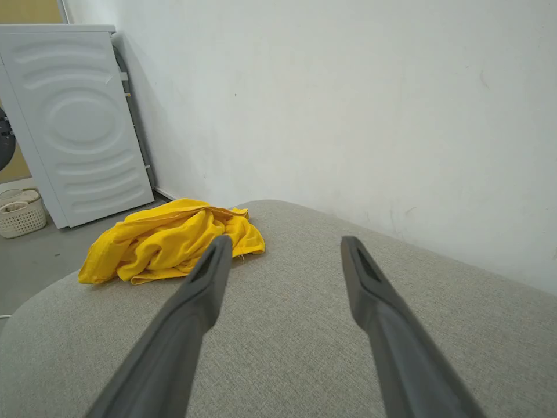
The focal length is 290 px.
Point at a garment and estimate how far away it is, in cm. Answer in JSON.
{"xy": [167, 241], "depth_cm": 34.6}
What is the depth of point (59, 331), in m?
0.322
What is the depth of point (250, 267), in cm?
37.8
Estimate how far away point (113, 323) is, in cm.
31.5
